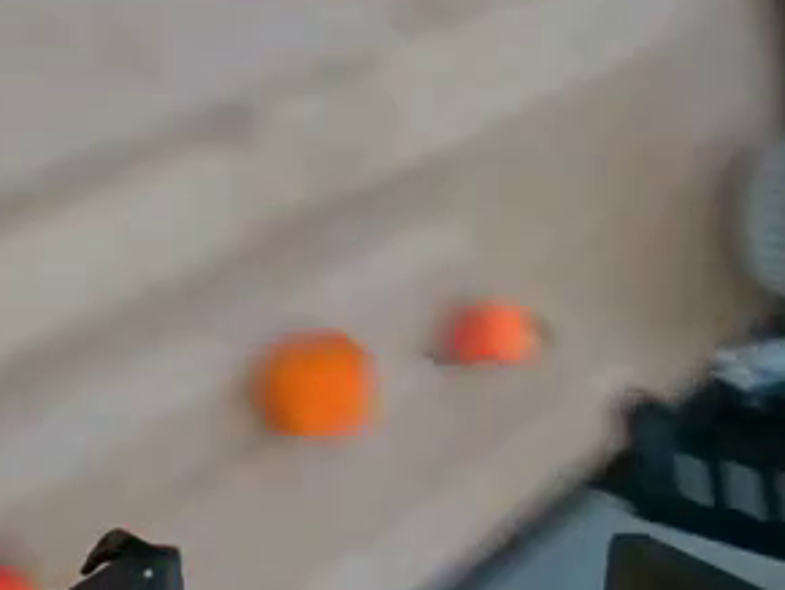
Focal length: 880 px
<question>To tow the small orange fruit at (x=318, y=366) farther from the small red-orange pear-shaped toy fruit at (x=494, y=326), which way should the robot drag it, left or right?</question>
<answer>Left.</answer>
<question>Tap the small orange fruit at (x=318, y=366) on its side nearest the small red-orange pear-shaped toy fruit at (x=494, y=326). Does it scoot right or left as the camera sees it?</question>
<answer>Left.</answer>
